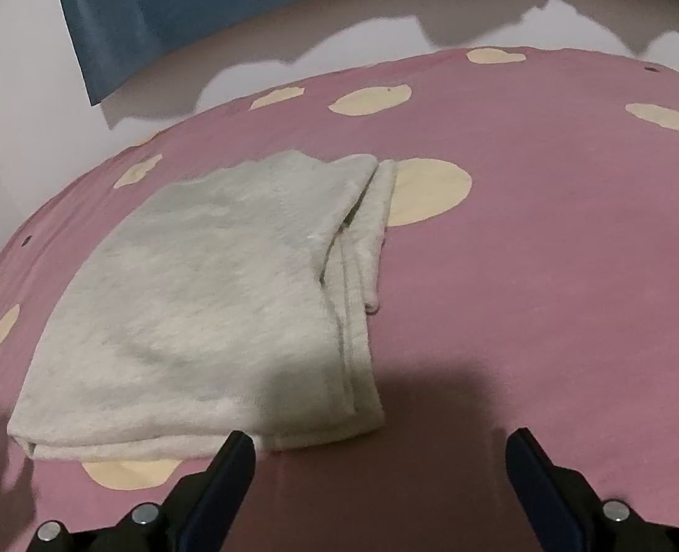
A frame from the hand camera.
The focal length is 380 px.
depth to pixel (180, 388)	171 millimeters
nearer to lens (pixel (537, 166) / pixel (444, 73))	pixel (537, 166)
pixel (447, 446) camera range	123 millimeters
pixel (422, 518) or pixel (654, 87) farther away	pixel (654, 87)
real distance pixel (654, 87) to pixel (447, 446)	621 millimeters
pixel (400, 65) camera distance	561 millimeters
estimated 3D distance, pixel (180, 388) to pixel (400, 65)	592 millimeters
